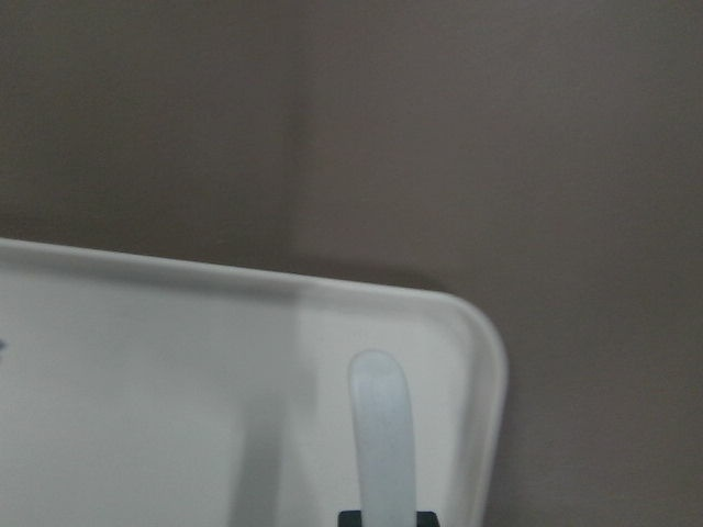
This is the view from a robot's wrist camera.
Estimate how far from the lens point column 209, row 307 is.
203 mm
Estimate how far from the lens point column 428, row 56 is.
215 mm
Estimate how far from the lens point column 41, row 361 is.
194 mm
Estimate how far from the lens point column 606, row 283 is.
227 mm
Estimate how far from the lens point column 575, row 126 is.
224 mm
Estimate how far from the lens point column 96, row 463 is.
197 mm
